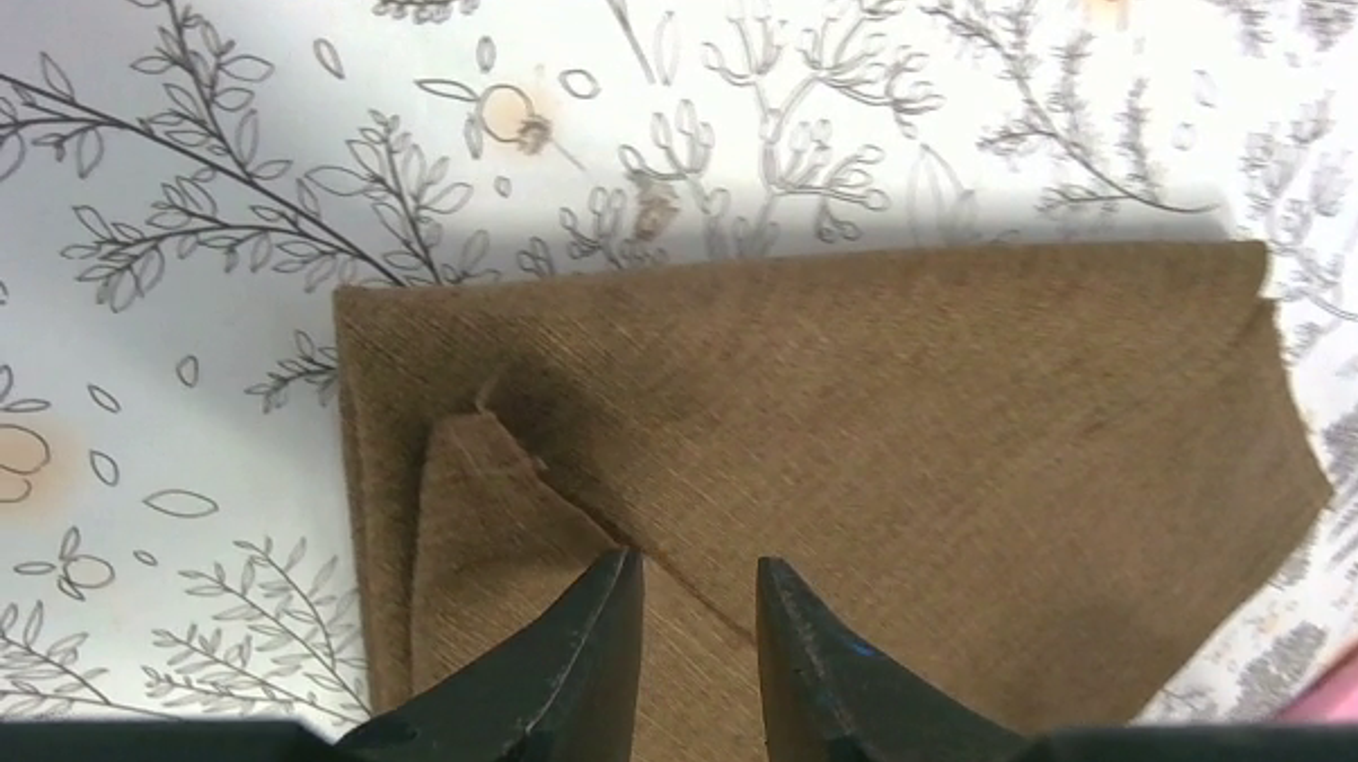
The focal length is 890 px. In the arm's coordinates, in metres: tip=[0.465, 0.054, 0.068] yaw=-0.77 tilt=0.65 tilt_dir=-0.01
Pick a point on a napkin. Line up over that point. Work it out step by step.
Napkin: at (903, 436)
Spot straight below the gripper: (613, 489)
Gap right in the picture ≈ 0.072 m
Gap up in the picture ≈ -0.003 m
Picture right, in the arm's axes = (cos(yaw), sin(yaw)) = (cos(-0.77), sin(-0.77)) = (0.718, -0.696)
Picture up, in the arm's axes = (-sin(yaw), cos(yaw)) = (0.696, 0.718)
Move = gap right × picture right + gap up × picture up = 0.072 × (0.718, -0.696) + (-0.003) × (0.696, 0.718) = (0.050, -0.052) m
Goal = tip + move = (0.465, 0.054) + (0.050, -0.052) = (0.515, 0.002) m
Length of the move = √(0.050² + (-0.052)²) = 0.072 m
Already lined up (within 0.02 m)? 0.072 ≥ 0.02, so no
